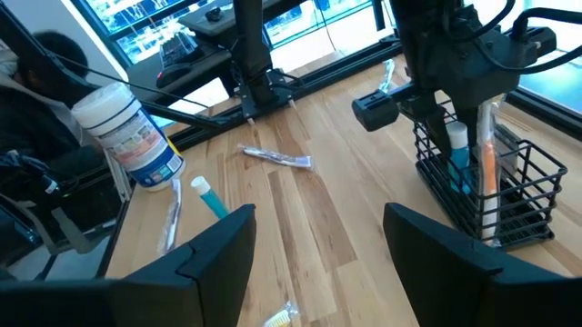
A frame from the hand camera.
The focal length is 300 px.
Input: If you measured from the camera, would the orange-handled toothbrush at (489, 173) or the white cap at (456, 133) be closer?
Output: The orange-handled toothbrush.
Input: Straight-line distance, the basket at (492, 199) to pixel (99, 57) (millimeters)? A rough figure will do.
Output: ~3833 millimeters.
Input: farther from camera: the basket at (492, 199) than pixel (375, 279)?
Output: No.
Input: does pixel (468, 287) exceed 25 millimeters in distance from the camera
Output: Yes.
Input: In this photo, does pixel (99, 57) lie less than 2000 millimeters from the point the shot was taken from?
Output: No.
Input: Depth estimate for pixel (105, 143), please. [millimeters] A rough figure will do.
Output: ~545 millimeters.
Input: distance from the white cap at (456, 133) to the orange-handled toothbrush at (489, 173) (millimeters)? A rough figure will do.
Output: ~61 millimeters.
